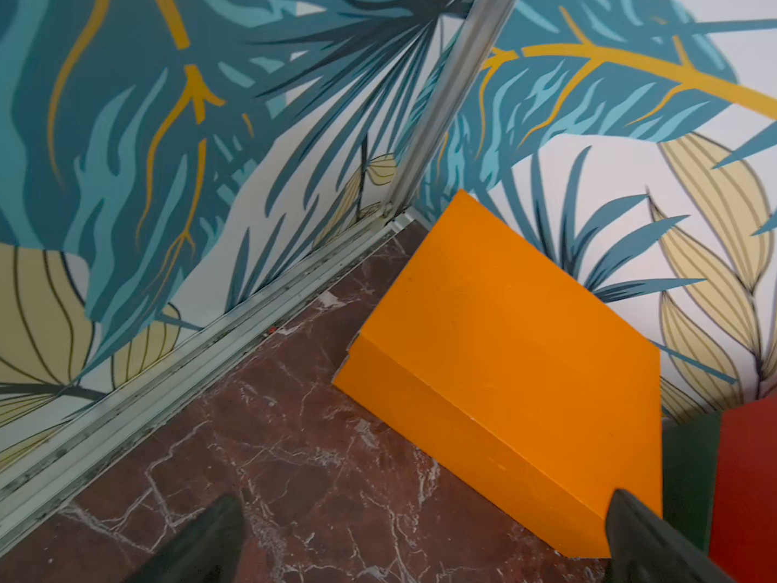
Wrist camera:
Query: How far ahead along the tool axis is the orange shoebox from the TCP in cm?
Result: 22.9 centimeters
Query: How far do the fingertips need to slide left or right to match up with the orange shoebox in cm?
Result: 7.0 centimeters to the right
